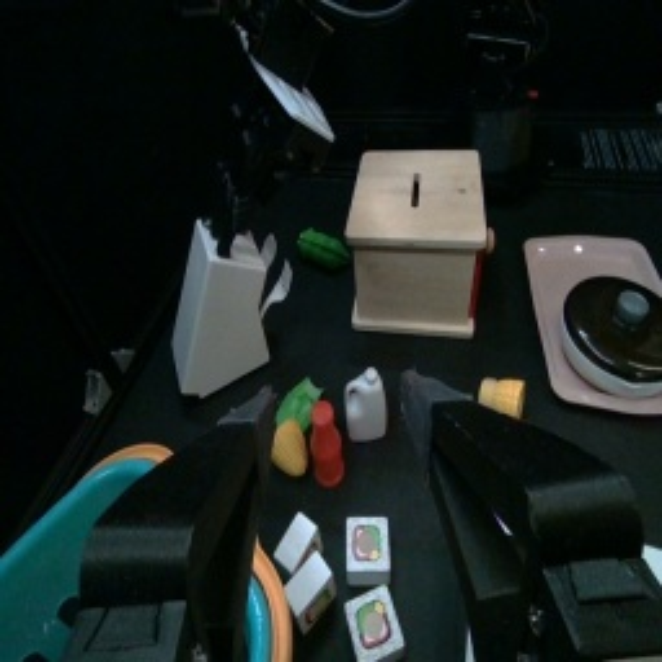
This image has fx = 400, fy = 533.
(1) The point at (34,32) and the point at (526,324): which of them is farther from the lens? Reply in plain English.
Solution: The point at (526,324) is farther.
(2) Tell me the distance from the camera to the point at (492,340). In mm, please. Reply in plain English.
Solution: About 485 millimetres.
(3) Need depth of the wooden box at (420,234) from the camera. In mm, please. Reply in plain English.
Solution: Maybe 442 millimetres.
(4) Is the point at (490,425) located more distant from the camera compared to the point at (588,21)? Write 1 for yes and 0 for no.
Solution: 0
